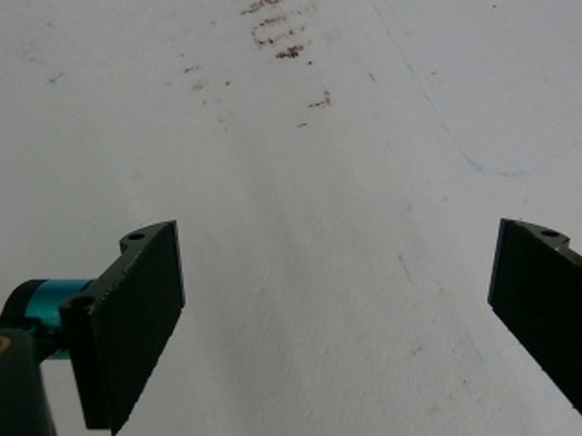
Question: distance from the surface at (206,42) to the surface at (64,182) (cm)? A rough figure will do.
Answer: Around 10 cm.

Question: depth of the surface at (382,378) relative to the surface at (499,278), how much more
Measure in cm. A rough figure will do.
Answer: Around 8 cm.

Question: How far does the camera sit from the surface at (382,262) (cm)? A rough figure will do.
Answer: Around 20 cm.

